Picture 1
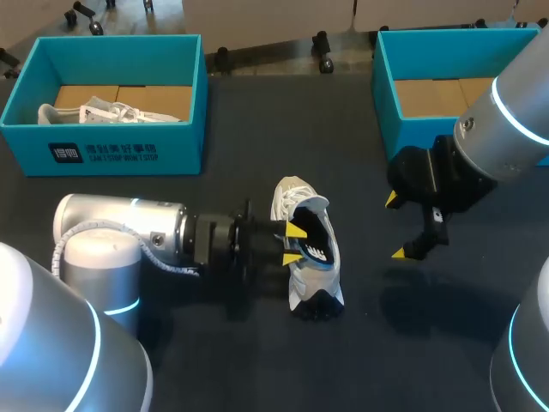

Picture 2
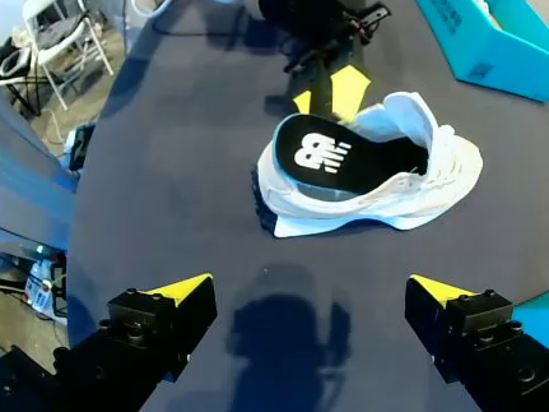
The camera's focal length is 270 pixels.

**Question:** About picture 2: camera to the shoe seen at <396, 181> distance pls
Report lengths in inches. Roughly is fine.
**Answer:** about 8 inches

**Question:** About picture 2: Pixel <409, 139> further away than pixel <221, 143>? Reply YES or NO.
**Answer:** NO

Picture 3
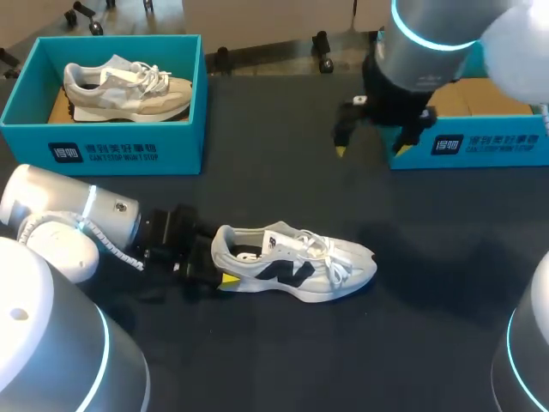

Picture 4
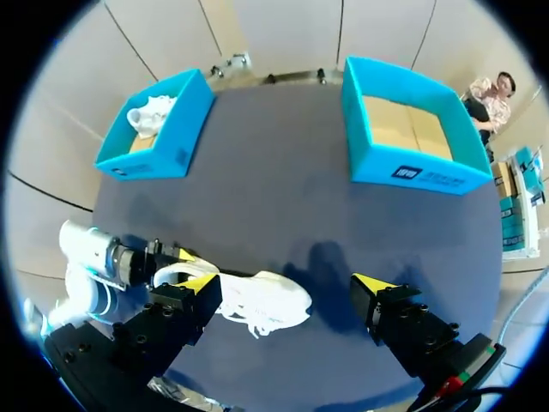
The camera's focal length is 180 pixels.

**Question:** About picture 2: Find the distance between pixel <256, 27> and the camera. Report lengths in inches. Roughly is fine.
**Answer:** about 17 inches

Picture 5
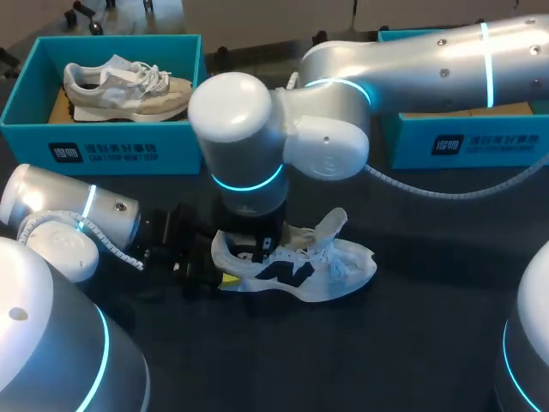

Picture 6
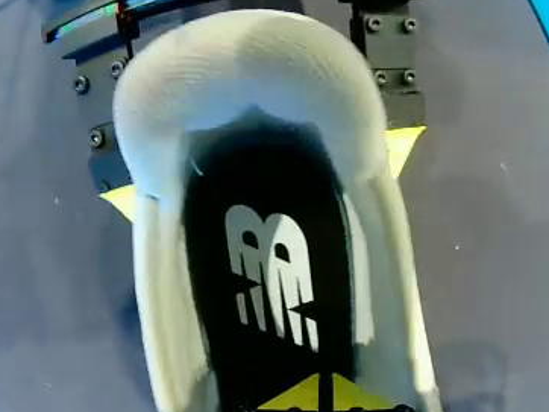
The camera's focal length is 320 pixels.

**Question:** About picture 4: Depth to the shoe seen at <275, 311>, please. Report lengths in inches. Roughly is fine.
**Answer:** about 10 inches

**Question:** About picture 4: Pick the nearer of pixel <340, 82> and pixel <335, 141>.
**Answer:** pixel <335, 141>

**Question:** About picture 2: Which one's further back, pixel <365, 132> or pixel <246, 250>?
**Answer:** pixel <246, 250>

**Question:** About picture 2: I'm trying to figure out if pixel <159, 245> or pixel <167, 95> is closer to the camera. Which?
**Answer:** pixel <159, 245>

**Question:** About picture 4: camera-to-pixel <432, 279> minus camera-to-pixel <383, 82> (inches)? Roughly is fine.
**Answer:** about -2 inches

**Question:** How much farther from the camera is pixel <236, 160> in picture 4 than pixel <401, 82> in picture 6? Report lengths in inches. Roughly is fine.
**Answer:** 12 inches

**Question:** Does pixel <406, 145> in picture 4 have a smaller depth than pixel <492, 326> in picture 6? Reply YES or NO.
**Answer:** NO

